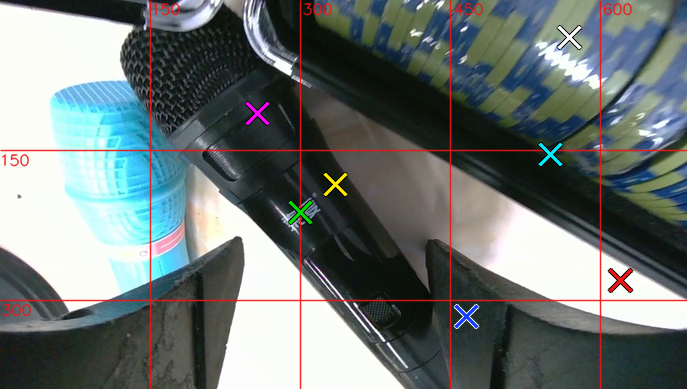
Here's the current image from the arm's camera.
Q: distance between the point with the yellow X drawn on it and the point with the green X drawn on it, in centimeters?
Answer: 1.5 centimeters
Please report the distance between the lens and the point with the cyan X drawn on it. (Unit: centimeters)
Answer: 9.0 centimeters
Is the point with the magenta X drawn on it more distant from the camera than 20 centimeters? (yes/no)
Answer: No
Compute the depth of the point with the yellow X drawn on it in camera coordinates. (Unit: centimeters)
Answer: 11.7 centimeters
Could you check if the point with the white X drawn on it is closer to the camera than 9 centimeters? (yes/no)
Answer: Yes
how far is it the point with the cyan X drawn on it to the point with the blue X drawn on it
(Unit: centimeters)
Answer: 4.9 centimeters
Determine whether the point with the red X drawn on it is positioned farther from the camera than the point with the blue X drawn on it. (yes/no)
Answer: Yes
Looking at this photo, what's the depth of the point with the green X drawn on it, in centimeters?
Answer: 11.1 centimeters
